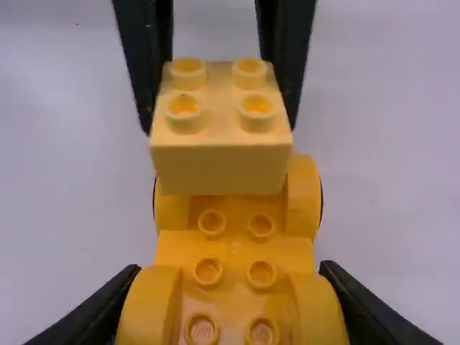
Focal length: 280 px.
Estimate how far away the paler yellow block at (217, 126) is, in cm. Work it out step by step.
Actual span ~ 3.1 cm
Edge pixels: (152, 126), (289, 126)
Span in the image = 289 - 152 = 137 px
Depth = focal length * actual span / span in the image = 280 * 3.1 / 137 = 6.3 cm
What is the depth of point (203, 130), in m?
0.06
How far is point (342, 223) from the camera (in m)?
0.12
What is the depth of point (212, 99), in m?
0.07
